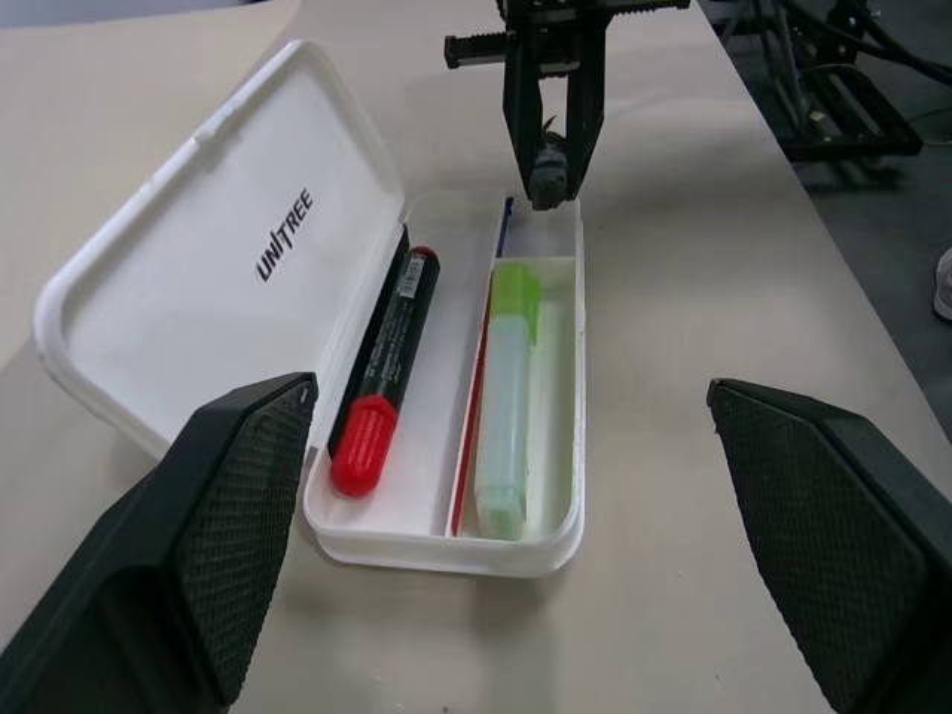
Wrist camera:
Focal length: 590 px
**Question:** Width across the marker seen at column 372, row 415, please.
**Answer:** Roughly 0.015 m

